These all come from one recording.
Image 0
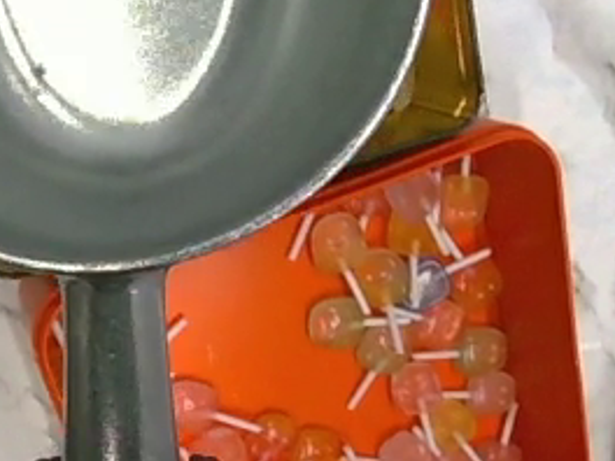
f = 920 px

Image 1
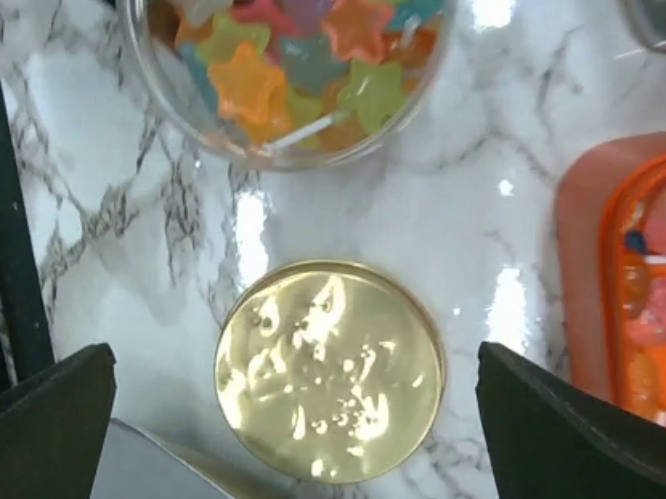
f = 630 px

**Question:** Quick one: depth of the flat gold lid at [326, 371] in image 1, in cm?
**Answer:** 22.3 cm

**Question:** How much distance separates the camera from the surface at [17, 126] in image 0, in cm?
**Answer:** 12.6 cm

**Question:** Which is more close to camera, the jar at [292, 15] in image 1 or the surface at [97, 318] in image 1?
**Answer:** The jar at [292, 15] in image 1

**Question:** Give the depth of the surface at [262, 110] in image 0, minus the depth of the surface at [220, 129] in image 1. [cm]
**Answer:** -4.6 cm

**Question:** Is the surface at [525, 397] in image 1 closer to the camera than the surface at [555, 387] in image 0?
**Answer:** Yes

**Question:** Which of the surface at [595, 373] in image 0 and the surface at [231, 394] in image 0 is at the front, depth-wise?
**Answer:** The surface at [231, 394] in image 0

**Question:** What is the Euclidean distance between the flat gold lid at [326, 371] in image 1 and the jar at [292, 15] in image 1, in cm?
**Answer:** 11.9 cm

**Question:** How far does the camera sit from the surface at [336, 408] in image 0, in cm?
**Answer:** 38.1 cm

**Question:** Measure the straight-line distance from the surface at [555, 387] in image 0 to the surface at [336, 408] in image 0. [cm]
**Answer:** 8.5 cm

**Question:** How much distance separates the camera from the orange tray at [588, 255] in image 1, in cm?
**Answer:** 17.5 cm

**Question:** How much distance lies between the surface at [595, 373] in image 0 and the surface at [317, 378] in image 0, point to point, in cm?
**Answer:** 13.6 cm

